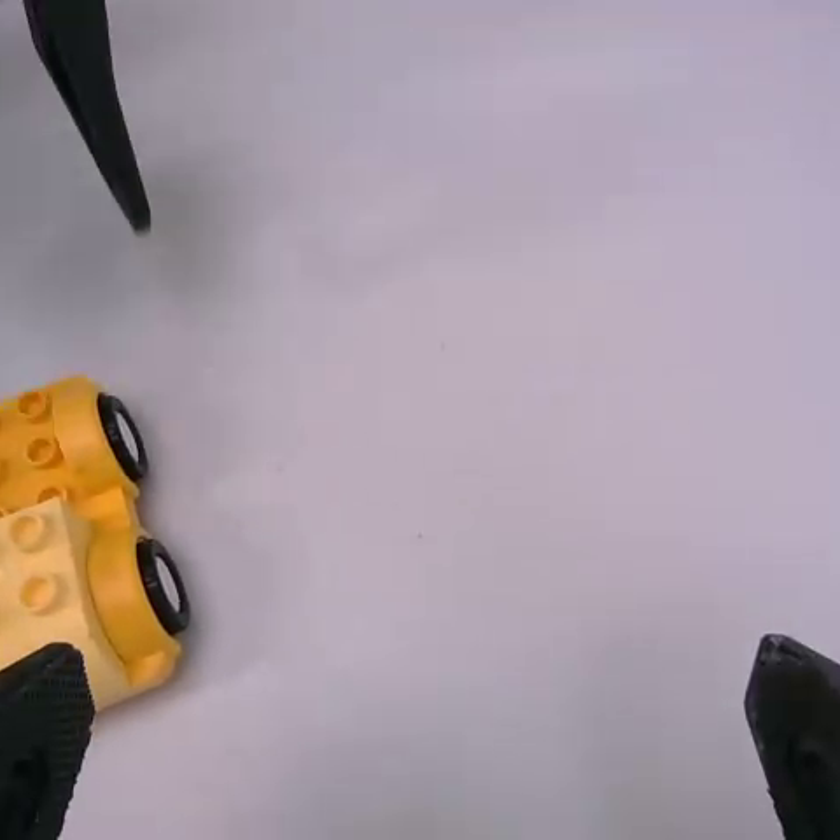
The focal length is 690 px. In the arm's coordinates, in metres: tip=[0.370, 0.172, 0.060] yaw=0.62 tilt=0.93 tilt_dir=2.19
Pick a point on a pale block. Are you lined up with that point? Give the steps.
Pale block: at (21, 587)
Where the gripper would land, going straight down: (418, 728)
Gap right in the picture ≈ -0.090 m
Gap up in the picture ≈ 0.027 m
Picture right, in the arm's axes = (cos(yaw), sin(yaw)) = (cos(0.62), sin(0.62)) = (0.814, 0.581)
Picture up, in the arm's axes = (-sin(yaw), cos(yaw)) = (-0.581, 0.814)
Move = gap right × picture right + gap up × picture up = -0.090 × (0.814, 0.581) + 0.027 × (-0.581, 0.814) = (-0.089, -0.030) m
Goal = tip + move = (0.370, 0.172) + (-0.089, -0.030) = (0.281, 0.142) m
Length of the move = √((-0.089)² + (-0.030)²) = 0.094 m
Lined up (within 0.02 m)? 0.094 ≥ 0.02, so no
